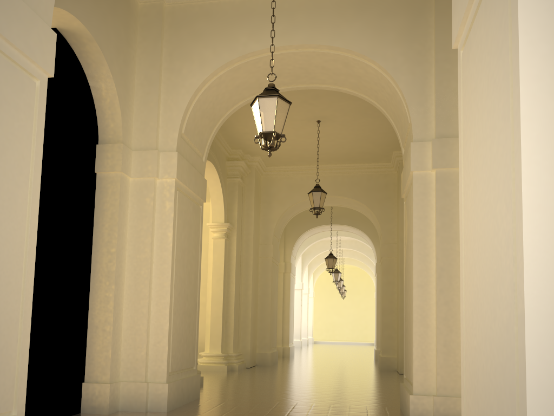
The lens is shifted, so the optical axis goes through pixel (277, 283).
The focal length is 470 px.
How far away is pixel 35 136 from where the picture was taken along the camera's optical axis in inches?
166

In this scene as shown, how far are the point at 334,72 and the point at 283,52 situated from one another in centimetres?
97

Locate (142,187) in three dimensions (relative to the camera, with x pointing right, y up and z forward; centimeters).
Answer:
(-210, 150, 739)

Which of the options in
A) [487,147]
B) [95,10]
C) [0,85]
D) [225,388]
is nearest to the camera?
[487,147]

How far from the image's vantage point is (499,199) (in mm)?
2619

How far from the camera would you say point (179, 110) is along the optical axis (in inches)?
296

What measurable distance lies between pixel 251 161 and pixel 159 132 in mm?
7686

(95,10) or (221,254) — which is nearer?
(95,10)

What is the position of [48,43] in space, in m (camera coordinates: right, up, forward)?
(-2.08, 2.19, 4.32)

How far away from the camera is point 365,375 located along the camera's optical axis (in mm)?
13270

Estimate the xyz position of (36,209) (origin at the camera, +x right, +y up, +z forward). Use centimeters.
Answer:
(-215, 66, 423)

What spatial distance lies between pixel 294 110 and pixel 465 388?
9660 millimetres

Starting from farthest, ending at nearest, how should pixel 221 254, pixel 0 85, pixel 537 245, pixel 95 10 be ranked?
pixel 221 254 → pixel 95 10 → pixel 0 85 → pixel 537 245

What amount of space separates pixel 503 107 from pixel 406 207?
5.30 m

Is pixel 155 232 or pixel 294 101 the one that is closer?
pixel 155 232

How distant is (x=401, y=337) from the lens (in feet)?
45.5

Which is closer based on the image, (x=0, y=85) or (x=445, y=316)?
(x=0, y=85)

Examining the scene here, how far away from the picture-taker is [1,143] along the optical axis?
3.81 m

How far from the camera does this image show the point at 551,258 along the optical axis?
2203 millimetres

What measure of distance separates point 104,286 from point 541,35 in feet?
20.4

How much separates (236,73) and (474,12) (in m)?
5.28

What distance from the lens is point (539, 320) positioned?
86.1 inches

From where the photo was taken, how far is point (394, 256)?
49.4 feet
